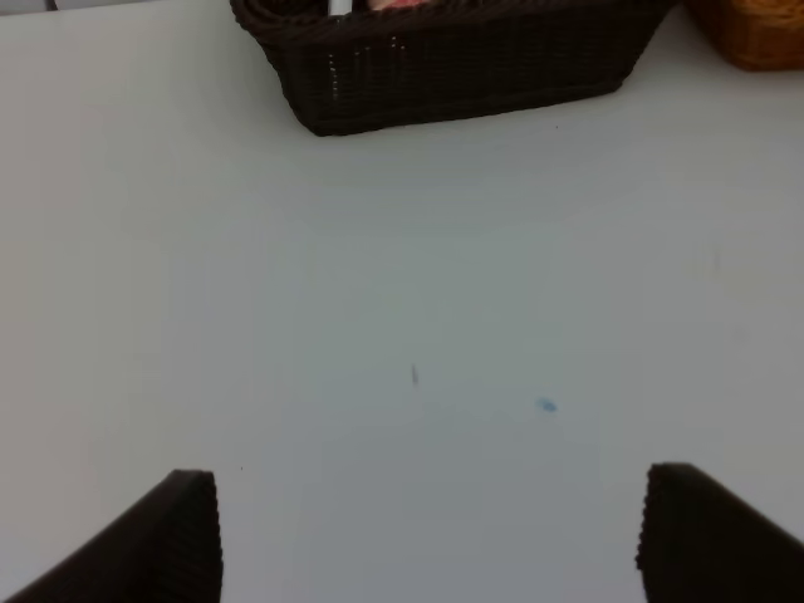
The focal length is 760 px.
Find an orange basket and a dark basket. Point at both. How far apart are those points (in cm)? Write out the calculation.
Orange basket: pixel (754, 32), depth ≈ 53.6 cm
Dark basket: pixel (454, 76), depth ≈ 50.4 cm
Offset across the image ≈ 21.5 cm
Depth offset = 53.6 − 50.4 = 3.2 cm
Distance = √(offset across the image² + depth offset²) = √(21.5² + 3.2²) = 21.7 cm
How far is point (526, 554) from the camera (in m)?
0.365
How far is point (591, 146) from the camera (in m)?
0.544
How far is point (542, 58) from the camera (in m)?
0.506
